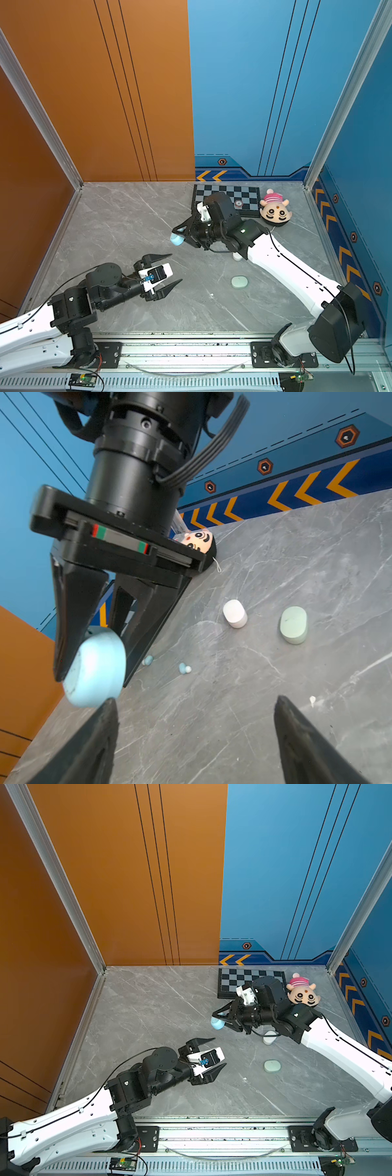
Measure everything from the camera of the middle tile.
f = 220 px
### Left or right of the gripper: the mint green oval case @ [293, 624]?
Right.

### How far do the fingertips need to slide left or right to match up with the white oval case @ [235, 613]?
3.3 inches right.

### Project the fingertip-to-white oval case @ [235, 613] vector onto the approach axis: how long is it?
Around 12.0 inches.

